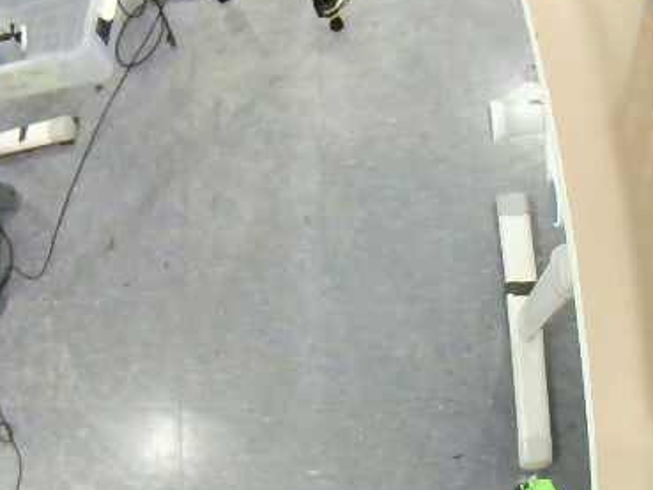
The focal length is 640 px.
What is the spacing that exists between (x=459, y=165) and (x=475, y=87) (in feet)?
0.596

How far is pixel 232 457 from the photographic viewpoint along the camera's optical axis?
3.844 ft

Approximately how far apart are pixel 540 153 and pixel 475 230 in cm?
21.4

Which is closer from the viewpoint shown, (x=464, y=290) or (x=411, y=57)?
(x=464, y=290)

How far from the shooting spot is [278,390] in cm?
119.0

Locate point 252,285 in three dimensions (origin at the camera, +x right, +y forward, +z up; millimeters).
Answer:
(-147, 1255, -79)

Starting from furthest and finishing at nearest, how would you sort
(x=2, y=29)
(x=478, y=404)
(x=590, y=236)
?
1. (x=2, y=29)
2. (x=478, y=404)
3. (x=590, y=236)

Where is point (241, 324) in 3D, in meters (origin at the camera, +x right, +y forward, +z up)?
(-0.167, 1.239, -0.154)

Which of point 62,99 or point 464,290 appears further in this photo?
point 62,99

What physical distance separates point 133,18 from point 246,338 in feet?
2.871

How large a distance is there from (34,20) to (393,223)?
1150mm

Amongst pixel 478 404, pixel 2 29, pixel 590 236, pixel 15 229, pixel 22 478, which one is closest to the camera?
pixel 590 236

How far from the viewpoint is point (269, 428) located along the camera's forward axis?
117.4cm

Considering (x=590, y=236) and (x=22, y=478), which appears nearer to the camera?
(x=590, y=236)

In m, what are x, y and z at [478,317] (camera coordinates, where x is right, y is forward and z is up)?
(0.281, 1.157, -0.132)

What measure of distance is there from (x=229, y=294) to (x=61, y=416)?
463 mm

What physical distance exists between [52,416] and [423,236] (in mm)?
874

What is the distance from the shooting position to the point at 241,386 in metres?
1.205

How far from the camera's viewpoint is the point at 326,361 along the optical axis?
1187 millimetres

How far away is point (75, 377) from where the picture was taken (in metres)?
1.280

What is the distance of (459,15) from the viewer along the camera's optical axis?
4.392 feet

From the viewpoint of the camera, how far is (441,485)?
1087mm

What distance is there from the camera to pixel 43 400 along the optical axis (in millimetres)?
1282
